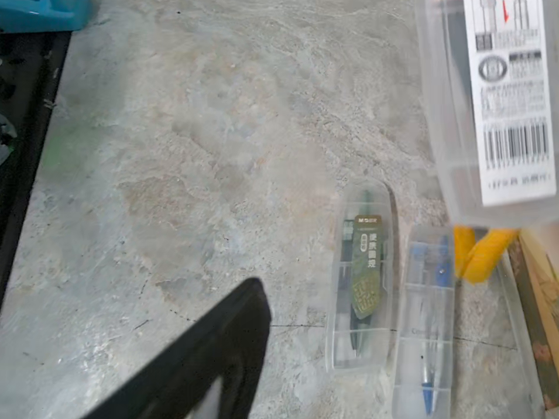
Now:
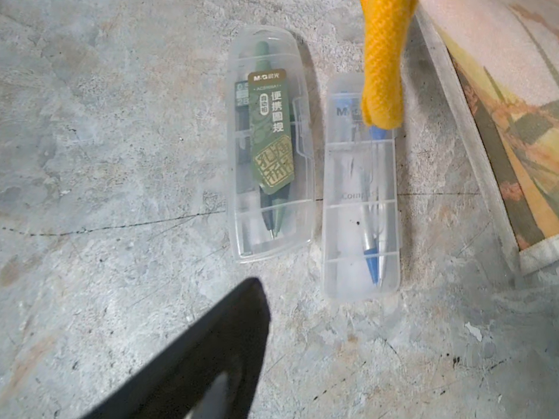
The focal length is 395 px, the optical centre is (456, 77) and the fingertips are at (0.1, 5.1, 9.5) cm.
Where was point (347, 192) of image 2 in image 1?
[415, 328]
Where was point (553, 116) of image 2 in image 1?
out of view
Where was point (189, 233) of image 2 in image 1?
[293, 340]
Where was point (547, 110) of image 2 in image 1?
out of view
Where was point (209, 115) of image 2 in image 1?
[319, 243]
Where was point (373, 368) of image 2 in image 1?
out of view
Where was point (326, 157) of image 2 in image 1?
[402, 294]
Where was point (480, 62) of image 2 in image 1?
[544, 249]
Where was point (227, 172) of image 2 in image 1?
[329, 294]
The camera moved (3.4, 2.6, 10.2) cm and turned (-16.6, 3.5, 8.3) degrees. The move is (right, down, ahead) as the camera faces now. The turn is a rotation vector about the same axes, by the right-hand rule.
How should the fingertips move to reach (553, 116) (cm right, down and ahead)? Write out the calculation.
Match in image 1: out of view, so can't triangulate
Depth ≈ 14.4 cm
Right of the camera = (x − centre x) × depth / focal length = (553 − 456) × 14.4 / 395 = 3.5 cm
Down from the camera = (y − centre y) × depth / focal length = (116 − 77) × 14.4 / 395 = 1.4 cm
Offset = (right, down, depth) − fingertips = (3.5, 1.4, 14.4) − (0.1, 5.1, 9.5) = (3.4, -3.7, 4.9) cm
Is that point where the fingertips would close? no
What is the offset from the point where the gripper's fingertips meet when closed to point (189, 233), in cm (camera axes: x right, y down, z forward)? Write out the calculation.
Match in image 1: (293, 340)
Lens distortion: small
With the camera's turn undone = (293, 340) rotated by (16.6, -3.5, -8.3) degrees = (317, 221)
Disparity in x = 317 − 189 = 128 px
Pixels from centre = 317 − 456 = -139 px
Depth = (focal length × move right − pixels from centre × move ahead) / disparity = (395 × 3.4 − (-139) × 10.2) / 128 = (1343 − (-1417.8)) / 128 = 2760.8 / 128 = 21.6 cm
Right of the camera ≈ -14.7 cm
Down from the camera ≈ 8.0 cm
Offset = (right, down, depth) − fingertips = (-14.7, 8.0, 21.6) − (0.1, 5.1, 9.5) = (-14.8, 2.9, 12.1) cm
Is that point where the fingertips would close? no
